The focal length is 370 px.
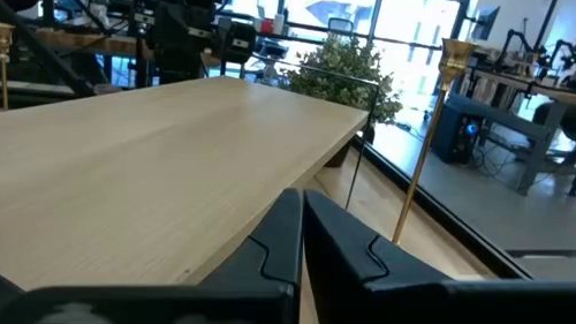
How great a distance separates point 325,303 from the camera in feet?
0.269

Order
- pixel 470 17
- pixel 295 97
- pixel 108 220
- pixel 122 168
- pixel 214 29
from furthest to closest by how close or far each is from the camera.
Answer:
pixel 470 17, pixel 214 29, pixel 295 97, pixel 122 168, pixel 108 220

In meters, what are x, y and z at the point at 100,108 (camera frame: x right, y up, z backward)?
(-0.151, 0.043, -0.294)

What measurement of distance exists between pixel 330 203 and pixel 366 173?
56.5cm

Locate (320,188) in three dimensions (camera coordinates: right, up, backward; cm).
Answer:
(4.7, -3.8, -55.8)

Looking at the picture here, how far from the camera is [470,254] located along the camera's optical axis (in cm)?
46.8

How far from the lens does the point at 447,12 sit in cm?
436.3

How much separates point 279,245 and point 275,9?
4421 millimetres

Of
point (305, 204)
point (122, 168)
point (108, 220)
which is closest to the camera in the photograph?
point (305, 204)

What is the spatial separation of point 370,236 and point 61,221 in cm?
13.6

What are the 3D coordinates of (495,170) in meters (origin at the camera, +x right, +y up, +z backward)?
(1.842, -0.069, -3.393)

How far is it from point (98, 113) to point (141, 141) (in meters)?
0.062

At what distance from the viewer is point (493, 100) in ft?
11.698

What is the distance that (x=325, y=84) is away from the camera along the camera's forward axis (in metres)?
0.562

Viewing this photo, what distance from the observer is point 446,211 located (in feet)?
1.737

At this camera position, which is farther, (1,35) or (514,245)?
(514,245)

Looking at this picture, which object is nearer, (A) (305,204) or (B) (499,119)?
(A) (305,204)

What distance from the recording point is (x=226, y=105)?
1.200 ft

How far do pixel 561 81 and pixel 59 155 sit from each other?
3.839m

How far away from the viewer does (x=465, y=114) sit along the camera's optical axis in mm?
3511

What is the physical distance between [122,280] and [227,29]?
18.98 inches

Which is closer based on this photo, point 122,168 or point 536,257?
point 122,168

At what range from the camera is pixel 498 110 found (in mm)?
3412
